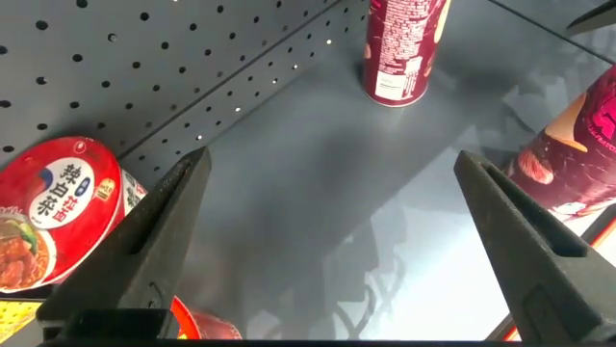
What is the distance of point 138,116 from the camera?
0.820 feet

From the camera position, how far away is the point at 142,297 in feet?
0.240

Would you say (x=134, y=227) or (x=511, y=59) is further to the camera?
(x=511, y=59)

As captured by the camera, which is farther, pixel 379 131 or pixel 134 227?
pixel 379 131

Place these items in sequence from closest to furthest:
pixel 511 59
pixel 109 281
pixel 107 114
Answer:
1. pixel 109 281
2. pixel 107 114
3. pixel 511 59

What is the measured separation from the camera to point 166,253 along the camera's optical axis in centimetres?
8.6

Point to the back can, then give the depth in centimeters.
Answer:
(399, 48), 25.1 centimeters

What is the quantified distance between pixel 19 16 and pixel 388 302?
0.291m

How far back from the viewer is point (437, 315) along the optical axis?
0.234 metres

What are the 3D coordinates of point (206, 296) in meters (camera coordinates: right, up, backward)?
(-0.082, -0.096, -0.257)

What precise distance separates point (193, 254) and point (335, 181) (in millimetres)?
140

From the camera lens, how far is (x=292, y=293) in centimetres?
25.1

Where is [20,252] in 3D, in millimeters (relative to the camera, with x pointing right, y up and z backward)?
(-165, -42, -180)

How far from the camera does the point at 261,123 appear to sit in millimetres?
320

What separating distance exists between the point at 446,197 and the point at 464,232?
3.3 cm

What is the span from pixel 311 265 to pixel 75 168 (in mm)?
181

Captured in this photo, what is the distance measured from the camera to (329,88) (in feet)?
1.077

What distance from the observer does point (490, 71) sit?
0.320 metres
